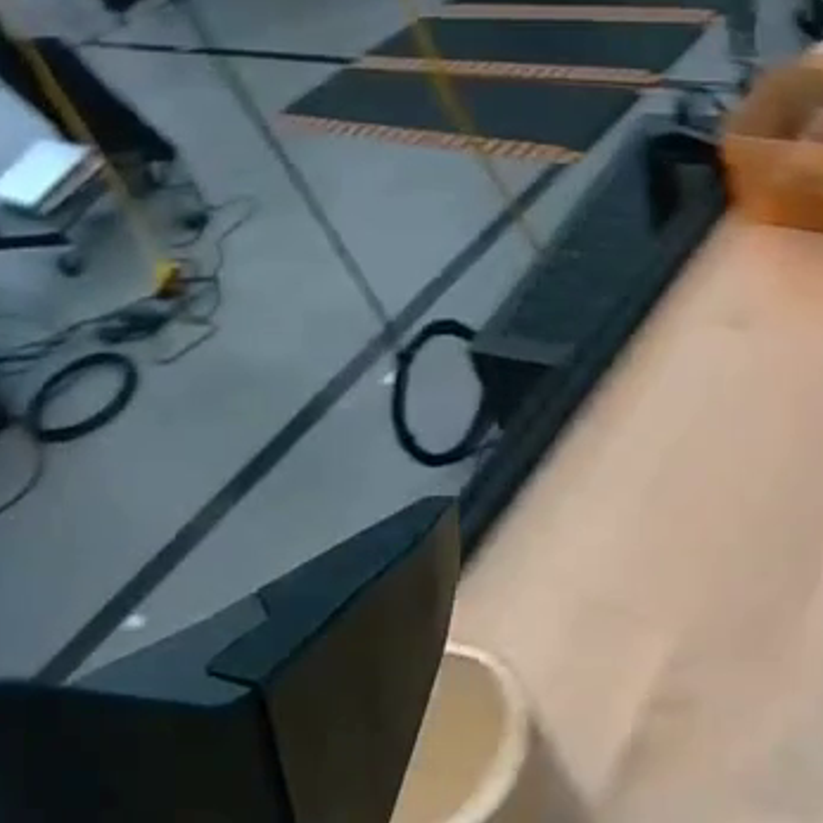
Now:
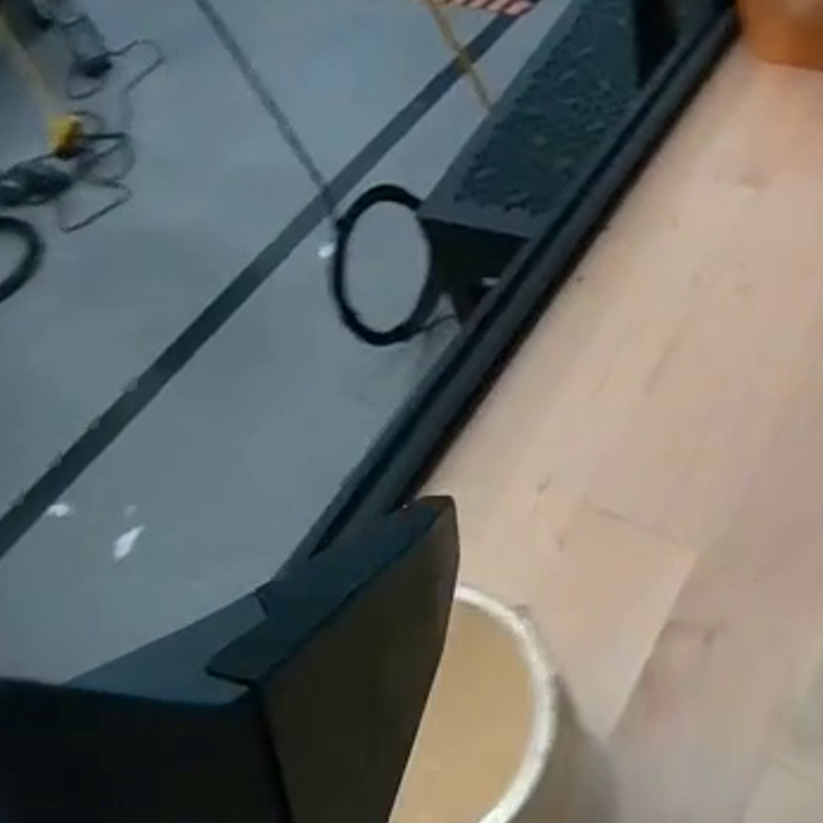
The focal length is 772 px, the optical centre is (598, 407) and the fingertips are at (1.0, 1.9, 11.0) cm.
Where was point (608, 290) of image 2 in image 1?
[616, 416]
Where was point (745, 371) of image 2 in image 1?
[727, 483]
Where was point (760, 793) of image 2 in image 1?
out of view
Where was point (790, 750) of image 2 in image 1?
[754, 809]
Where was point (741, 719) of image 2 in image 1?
[710, 782]
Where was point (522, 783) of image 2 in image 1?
[493, 792]
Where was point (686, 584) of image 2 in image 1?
[666, 664]
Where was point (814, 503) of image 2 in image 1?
[780, 595]
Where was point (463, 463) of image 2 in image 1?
[486, 563]
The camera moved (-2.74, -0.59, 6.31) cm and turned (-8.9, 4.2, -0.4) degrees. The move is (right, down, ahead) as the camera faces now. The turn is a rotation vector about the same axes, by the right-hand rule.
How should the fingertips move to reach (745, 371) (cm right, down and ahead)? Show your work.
Match in image 1: (727, 483)
Lens distortion: small
Corrected for the turn = (727, 483) rotated by (8.9, -4.2, 0.4) degrees = (669, 363)
Disparity in x = 669 - 745 = -76 px
Pixels from centre = 669 - 598 = 71 px
Depth = (focal length * move right - pixels from centre * move ahead) / disparity = (772 * (-2.74) - 71 * 6.31) / (-76) = (-2115.28 - 448.01) / (-76) = -2563.29 / (-76) = 33.7 cm
Right of the camera = (x - centre x) * depth / focal length = (745 - 598) * 33.7 / 772 = 6.4 cm
Down from the camera = (y - centre y) * depth / focal length = (371 - 407) * 33.7 / 772 = -1.6 cm
From the fingertips = (right, down, depth) - fingertips = (6.4, -1.6, 33.7) - (1.0, 1.9, 11.0) = (5.4, -3.5, 22.7) cm
Between the fingers? no
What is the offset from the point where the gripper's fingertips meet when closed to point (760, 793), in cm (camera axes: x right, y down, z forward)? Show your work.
Match in image 1: out of view, so can't triangulate
Depth by eye ≈ 23.7 cm
Right of the camera = (x - centre x) * depth / focal length = (760 - 598) * 23.7 / 772 = 5.0 cm
Down from the camera = (y - centre y) * depth / focal length = (793 - 407) * 23.7 / 772 = 11.8 cm
From the fingertips = (right, down, depth) - fingertips = (5.0, 11.8, 23.7) - (1.0, 1.9, 11.0) = (4.0, 9.9, 12.7) cm
Between the fingers? no
